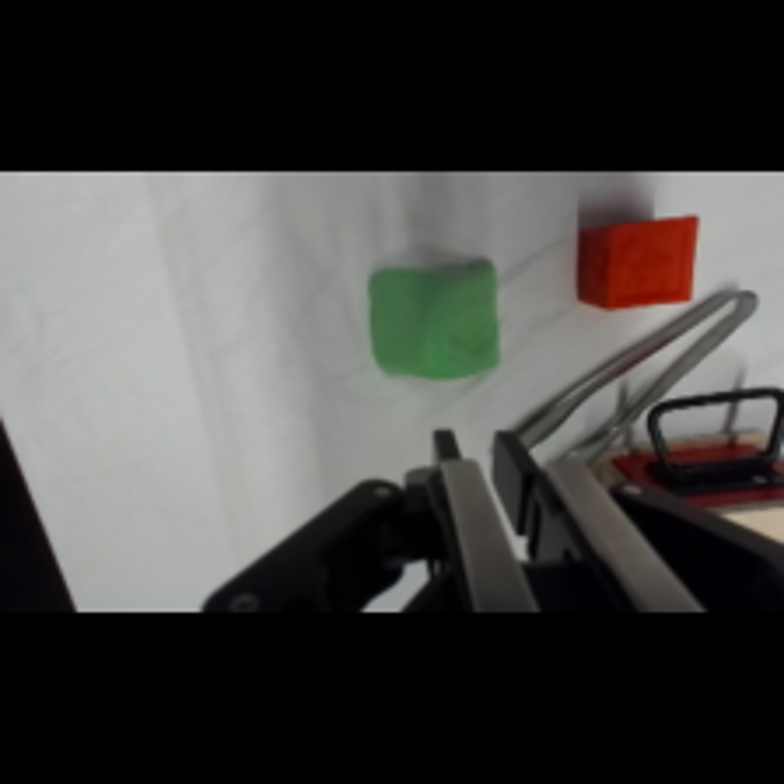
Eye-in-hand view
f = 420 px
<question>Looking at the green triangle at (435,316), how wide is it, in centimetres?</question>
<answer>Approx. 9.7cm</answer>
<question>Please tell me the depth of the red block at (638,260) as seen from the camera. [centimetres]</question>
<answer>Approx. 28.2cm</answer>
